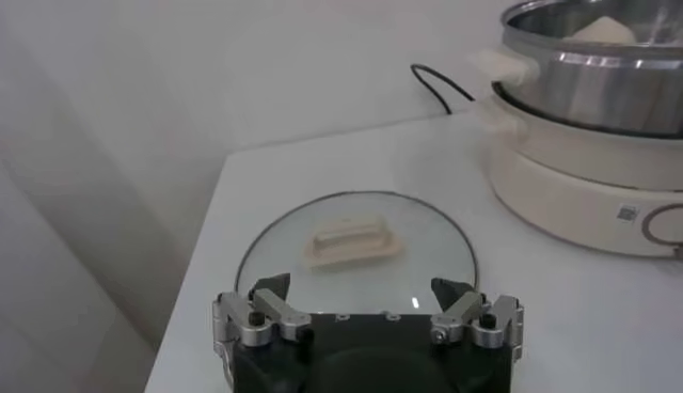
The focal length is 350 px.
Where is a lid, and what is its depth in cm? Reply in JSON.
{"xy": [364, 245], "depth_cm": 39.5}
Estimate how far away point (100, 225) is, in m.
0.755
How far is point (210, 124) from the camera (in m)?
0.664
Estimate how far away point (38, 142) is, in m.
0.636
